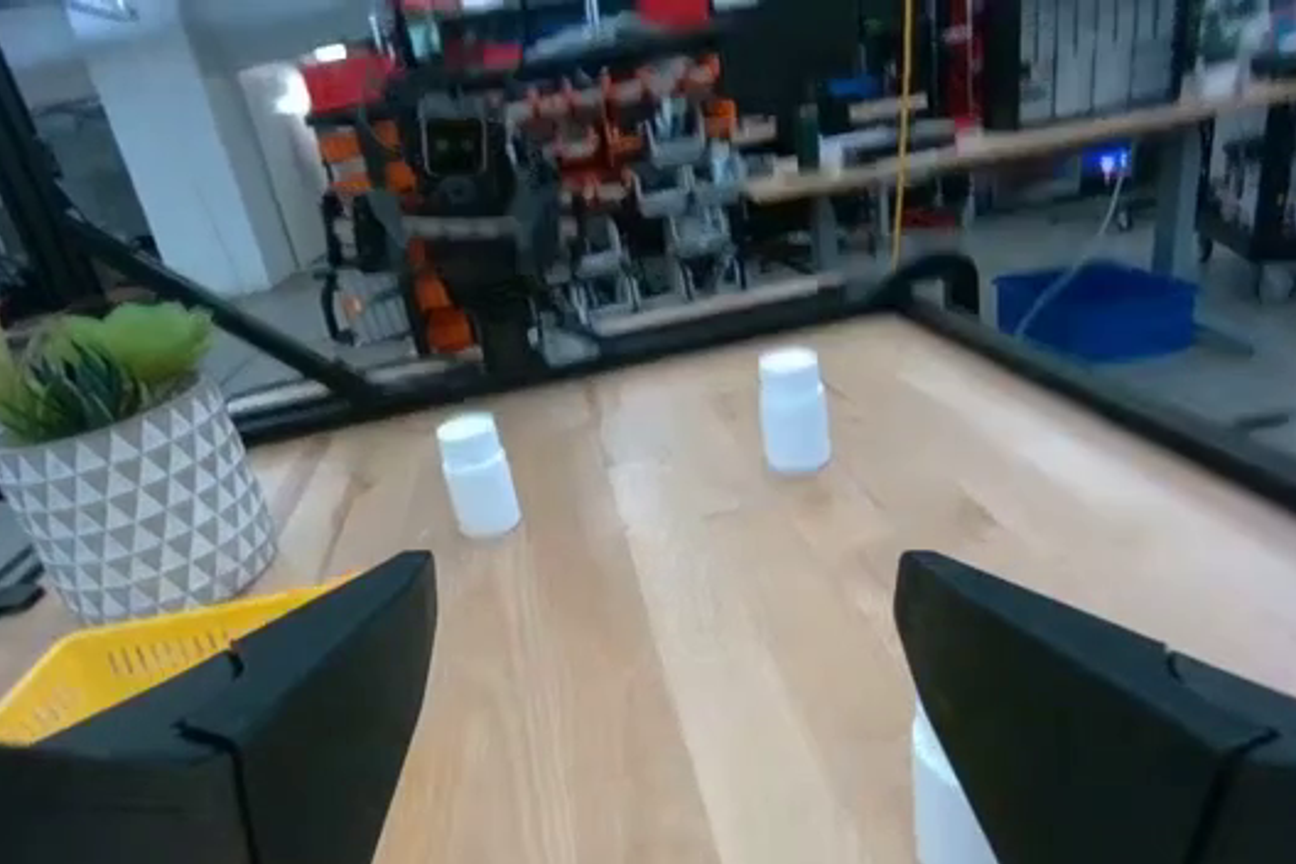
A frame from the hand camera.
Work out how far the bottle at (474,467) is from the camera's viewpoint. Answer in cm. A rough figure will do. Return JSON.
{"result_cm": 48}
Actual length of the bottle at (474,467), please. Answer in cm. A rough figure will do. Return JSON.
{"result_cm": 8}
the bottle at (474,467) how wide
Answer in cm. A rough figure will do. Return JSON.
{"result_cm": 4}
